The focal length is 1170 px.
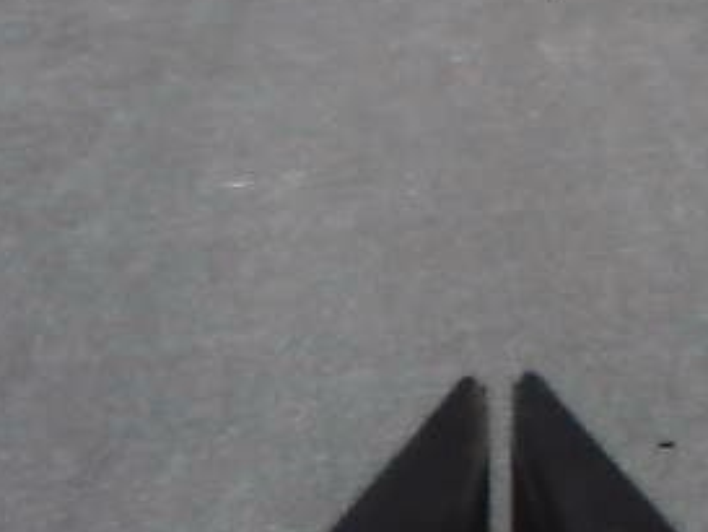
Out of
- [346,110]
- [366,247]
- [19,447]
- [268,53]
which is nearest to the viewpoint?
[19,447]

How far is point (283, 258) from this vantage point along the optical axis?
0.346 m

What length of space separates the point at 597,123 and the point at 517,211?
0.054 meters

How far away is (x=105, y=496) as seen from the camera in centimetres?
28.6

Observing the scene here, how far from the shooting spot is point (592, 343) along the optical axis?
302 mm

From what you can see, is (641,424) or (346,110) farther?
(346,110)

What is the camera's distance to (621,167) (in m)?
0.361

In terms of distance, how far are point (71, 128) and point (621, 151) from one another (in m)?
0.188

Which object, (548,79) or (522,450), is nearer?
(522,450)

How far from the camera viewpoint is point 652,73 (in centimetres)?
40.2

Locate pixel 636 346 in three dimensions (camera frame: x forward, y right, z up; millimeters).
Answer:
(299, 72, -21)

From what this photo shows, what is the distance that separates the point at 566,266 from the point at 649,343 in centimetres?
3.8

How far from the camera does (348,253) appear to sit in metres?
0.343

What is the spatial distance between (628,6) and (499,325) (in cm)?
18.7

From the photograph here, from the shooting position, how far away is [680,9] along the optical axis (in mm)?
436

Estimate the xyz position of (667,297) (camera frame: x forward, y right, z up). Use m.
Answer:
(0.312, 0.084, -0.009)

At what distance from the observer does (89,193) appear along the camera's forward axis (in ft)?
1.257

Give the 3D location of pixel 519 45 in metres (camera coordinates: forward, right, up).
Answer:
(0.427, 0.061, 0.081)

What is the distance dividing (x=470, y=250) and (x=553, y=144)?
0.059 m

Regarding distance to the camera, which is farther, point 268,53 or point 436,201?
point 268,53

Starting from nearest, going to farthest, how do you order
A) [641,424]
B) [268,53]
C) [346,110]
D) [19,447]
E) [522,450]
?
[522,450] → [641,424] → [19,447] → [346,110] → [268,53]

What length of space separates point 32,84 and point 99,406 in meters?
0.176

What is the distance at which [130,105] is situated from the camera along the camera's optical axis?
42.3 cm
